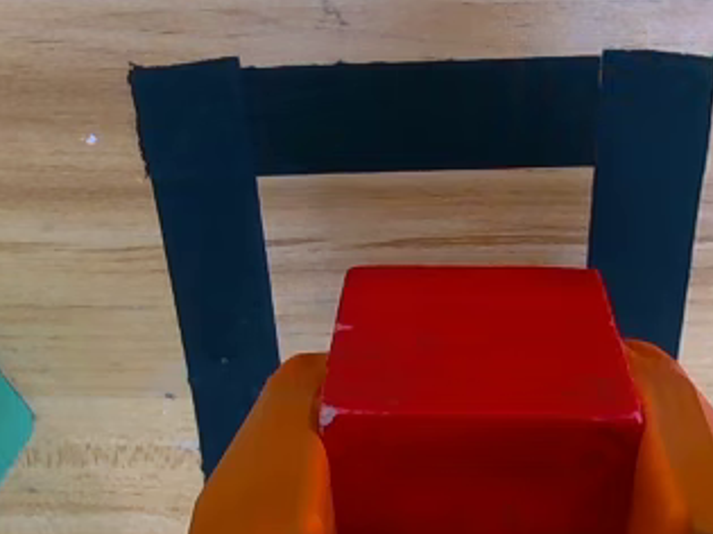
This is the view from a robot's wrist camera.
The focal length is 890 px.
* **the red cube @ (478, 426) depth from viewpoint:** 4.6 inches
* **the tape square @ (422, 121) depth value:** 6.3 inches
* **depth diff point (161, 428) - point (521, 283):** 2.1 inches
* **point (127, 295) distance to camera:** 7.2 inches
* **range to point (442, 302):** 5.5 inches
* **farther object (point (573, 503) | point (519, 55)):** point (519, 55)
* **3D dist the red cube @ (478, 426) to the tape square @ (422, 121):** 2.5 inches
